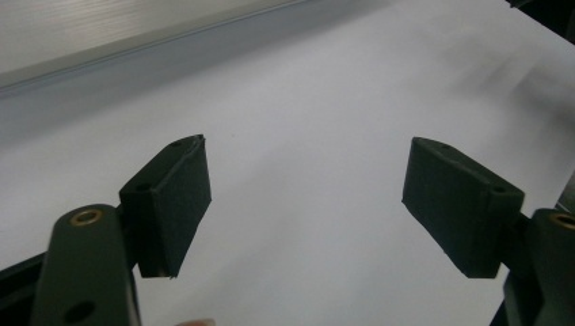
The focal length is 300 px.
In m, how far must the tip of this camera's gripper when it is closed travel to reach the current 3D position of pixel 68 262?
0.073

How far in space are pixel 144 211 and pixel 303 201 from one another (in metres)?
0.133

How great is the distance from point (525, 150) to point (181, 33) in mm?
335

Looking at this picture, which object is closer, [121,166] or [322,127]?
[121,166]

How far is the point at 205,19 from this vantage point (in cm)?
25.1

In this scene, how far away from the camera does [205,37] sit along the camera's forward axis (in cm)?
25.6

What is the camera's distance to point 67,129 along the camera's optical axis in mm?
184

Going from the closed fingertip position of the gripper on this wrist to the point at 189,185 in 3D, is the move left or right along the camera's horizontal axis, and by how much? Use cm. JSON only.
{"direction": "left", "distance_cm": 3.6}

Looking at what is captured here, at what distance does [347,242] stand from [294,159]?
0.223ft

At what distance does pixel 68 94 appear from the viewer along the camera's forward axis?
0.197 m

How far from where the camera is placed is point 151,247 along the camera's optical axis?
0.079 metres

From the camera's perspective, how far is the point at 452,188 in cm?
7.0

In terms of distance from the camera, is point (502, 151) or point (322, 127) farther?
point (502, 151)

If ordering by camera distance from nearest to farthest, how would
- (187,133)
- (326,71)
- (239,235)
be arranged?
(239,235), (187,133), (326,71)

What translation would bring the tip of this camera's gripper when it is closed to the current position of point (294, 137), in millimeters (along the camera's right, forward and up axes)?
(1, 117, 15)

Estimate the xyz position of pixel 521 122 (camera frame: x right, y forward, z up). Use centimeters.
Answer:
(24.2, 30.3, 4.2)

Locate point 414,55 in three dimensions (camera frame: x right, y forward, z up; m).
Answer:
(0.137, 0.317, 0.117)

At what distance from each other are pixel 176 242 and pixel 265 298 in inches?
3.75

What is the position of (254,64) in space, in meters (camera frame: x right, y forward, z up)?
(-0.029, 0.254, 0.085)

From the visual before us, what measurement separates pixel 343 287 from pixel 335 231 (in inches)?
1.35

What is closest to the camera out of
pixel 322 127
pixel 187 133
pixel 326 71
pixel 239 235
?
pixel 239 235

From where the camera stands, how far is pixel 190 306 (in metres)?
0.152

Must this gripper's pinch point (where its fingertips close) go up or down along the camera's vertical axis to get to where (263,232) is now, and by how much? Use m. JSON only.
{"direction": "down", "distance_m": 0.048}

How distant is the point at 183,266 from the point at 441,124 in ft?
0.809

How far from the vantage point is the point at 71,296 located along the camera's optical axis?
51 millimetres

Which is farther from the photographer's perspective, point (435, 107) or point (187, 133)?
point (435, 107)

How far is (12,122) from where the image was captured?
0.585 feet
